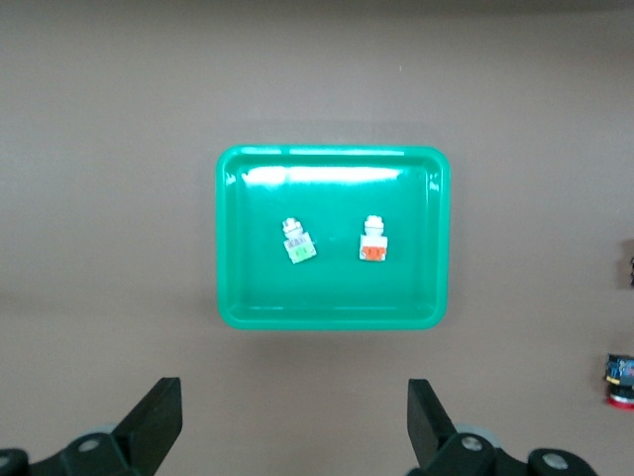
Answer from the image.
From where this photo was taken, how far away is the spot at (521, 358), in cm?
59.0 centimeters

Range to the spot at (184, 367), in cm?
58.3 centimeters

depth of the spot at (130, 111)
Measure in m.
0.554 meters

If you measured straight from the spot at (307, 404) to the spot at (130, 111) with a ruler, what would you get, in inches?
20.1 inches

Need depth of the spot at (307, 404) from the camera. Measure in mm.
590 millimeters

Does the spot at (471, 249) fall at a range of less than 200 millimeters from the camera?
no

